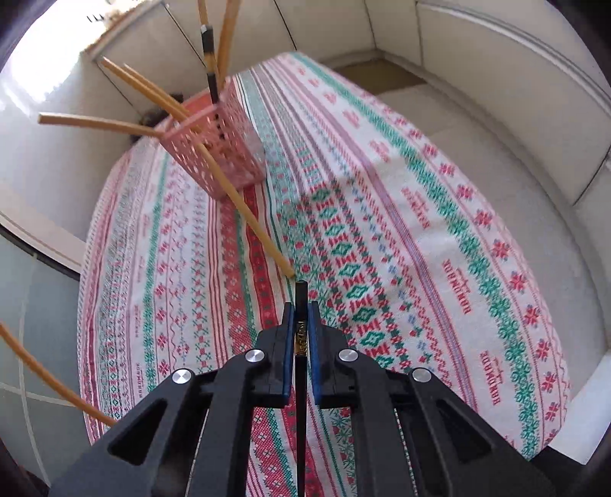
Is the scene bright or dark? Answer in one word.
Bright
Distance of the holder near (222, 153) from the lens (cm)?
20.9
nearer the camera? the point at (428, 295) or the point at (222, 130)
point at (428, 295)
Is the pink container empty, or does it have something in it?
It has several sticks in it.
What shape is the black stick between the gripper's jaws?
It is long, straight and thin.
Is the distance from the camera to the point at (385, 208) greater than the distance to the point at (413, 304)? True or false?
True.
